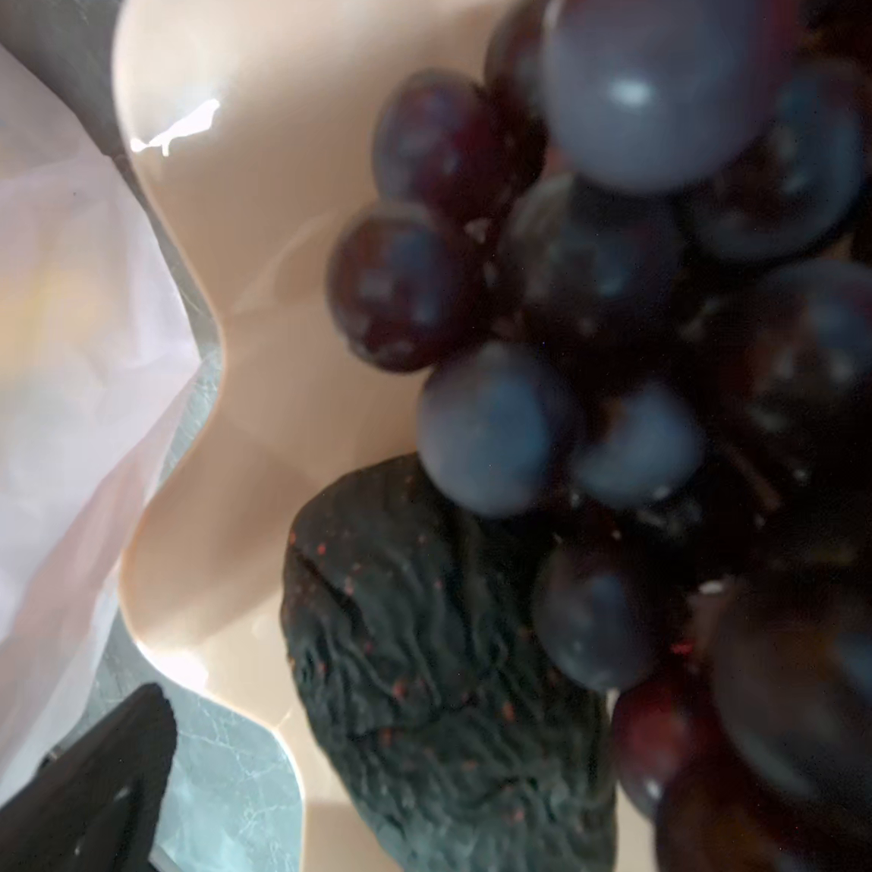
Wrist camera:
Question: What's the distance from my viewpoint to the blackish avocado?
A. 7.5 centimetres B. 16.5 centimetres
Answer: A

